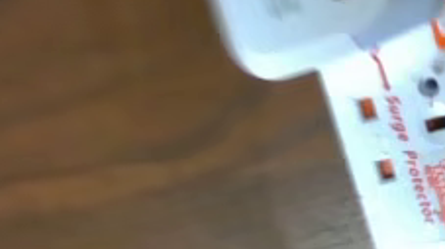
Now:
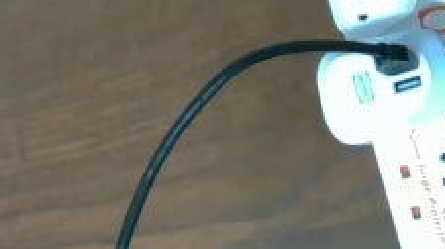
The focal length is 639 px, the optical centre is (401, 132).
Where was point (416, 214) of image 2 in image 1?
[387, 173]
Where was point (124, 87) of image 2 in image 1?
out of view
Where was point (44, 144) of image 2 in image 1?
out of view
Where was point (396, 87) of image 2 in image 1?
out of view
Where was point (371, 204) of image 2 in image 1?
[327, 145]
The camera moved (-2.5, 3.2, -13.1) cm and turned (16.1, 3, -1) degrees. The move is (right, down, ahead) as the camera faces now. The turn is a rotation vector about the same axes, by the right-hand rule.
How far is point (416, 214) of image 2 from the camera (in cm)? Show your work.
In image 1: (387, 173)
Lens distortion: small
Corrected for the turn = (387, 173) rotated by (-16.1, -3, 1) degrees = (349, 362)
Parallax in y = 362 − 214 = 148 px
Pixels from centre = 362 − 132 = 230 px
Depth = (focal length × move down − pixels from centre × move ahead) / parallax = (639 × 3.2 − 230 × (-13.1)) / 148 = (2044.8 − (-3013)) / 148 = 5057.8 / 148 = 34.2 cm
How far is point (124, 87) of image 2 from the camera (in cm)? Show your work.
In image 1: out of view, so can't triangulate
Depth ≈ 39.7 cm
